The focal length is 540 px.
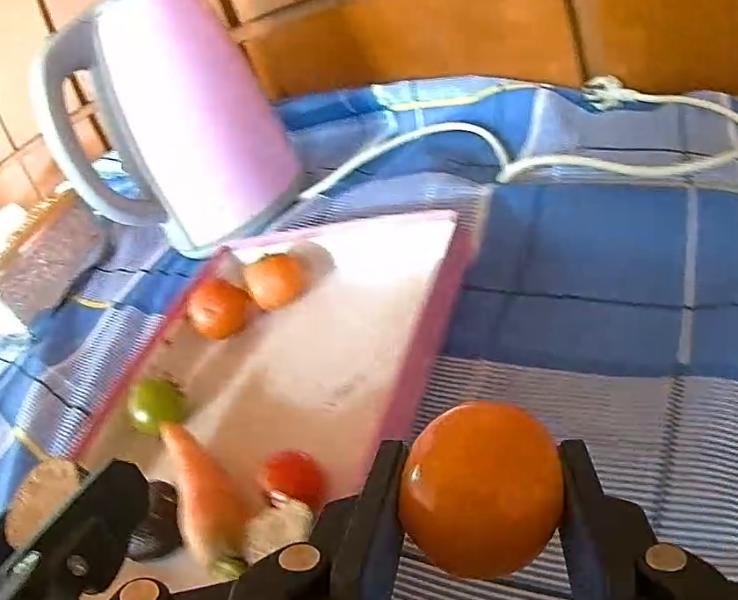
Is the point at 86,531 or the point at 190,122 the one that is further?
the point at 190,122

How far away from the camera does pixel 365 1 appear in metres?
0.492

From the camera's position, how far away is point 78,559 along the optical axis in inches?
4.38

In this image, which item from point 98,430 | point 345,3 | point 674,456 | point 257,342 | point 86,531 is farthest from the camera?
point 345,3

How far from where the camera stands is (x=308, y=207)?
1.454 ft

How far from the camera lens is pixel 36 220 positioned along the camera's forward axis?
54.3cm

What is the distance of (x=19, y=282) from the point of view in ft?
1.680

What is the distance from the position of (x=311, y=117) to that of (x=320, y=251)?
27.7 cm

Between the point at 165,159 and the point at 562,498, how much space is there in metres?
0.409

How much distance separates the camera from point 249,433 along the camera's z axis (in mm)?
272

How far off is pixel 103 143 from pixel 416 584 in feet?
2.945

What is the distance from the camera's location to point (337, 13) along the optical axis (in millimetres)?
514

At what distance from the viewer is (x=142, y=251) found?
0.559 m

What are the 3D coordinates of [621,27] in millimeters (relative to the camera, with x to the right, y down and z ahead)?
(212, -246, 397)

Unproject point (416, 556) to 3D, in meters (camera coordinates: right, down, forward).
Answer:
(0.015, 0.097, 0.189)

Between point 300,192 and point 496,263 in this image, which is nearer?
point 496,263

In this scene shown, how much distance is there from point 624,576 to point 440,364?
199 millimetres

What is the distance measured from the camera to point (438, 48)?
494 mm

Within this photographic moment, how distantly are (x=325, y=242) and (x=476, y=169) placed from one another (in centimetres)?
14.1

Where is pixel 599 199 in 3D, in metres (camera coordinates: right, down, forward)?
(0.141, -0.064, 0.310)

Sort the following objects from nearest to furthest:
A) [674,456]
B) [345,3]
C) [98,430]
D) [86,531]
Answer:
[86,531] < [674,456] < [98,430] < [345,3]

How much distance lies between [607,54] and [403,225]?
278 millimetres

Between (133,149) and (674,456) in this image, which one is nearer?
(674,456)
